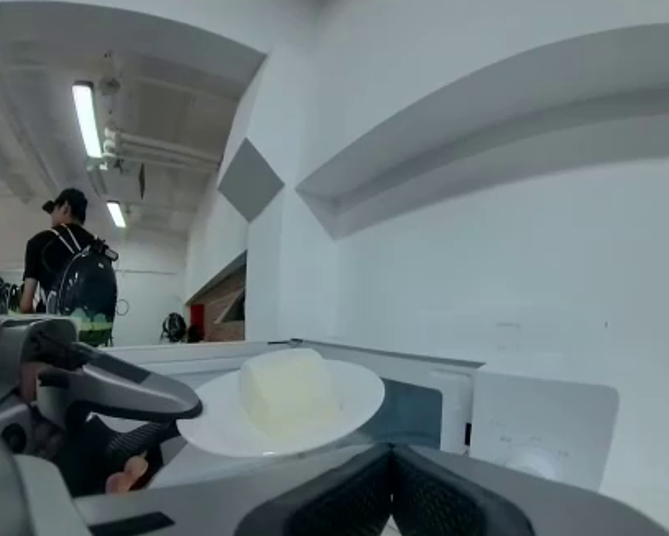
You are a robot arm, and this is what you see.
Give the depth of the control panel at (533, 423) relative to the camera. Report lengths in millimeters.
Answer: It's roughly 98 mm from the lens.
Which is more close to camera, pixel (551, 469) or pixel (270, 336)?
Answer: Closer: pixel (551, 469)
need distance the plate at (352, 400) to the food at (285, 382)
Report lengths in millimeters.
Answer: 50 mm or so.
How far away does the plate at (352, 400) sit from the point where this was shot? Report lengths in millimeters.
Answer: Its depth is about 161 mm.
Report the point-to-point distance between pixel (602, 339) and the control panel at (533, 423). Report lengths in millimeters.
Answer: Best guess: 318 mm.
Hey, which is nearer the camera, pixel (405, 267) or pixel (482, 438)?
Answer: I'd say pixel (482, 438).
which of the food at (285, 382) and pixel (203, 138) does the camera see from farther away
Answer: Pixel (203, 138) is deeper.
